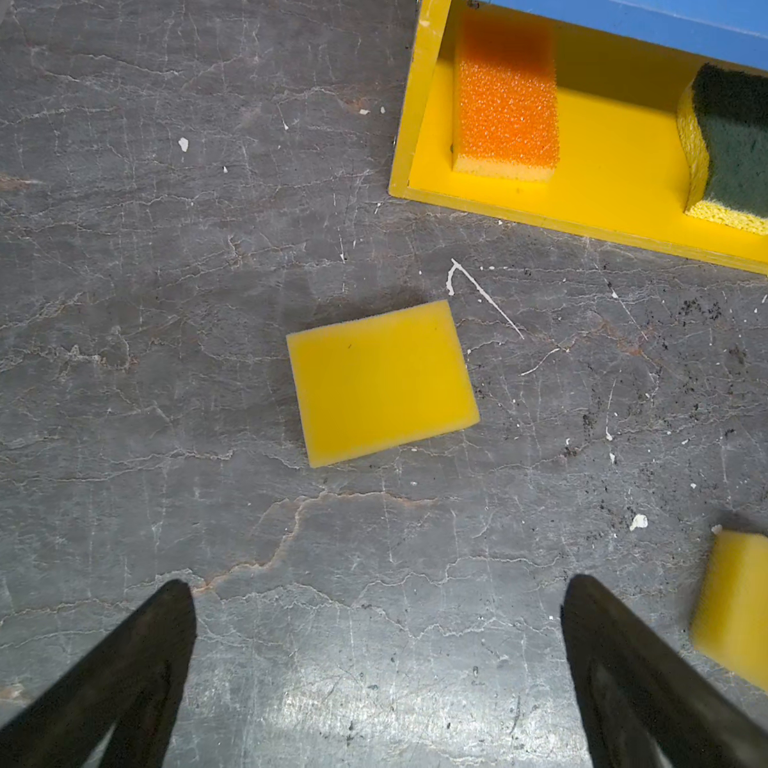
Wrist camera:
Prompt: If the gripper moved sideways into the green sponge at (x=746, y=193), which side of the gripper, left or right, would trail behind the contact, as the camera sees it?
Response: left

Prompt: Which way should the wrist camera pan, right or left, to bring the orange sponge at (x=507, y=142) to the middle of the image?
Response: right

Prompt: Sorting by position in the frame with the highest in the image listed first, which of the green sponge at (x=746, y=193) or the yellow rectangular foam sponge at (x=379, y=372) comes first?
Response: the green sponge

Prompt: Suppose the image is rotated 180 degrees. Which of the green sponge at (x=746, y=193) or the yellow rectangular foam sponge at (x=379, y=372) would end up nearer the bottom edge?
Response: the green sponge

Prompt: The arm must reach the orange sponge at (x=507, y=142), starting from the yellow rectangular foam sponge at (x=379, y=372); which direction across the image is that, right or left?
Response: right

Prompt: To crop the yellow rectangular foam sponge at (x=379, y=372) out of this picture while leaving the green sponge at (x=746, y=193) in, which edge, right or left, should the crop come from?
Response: left

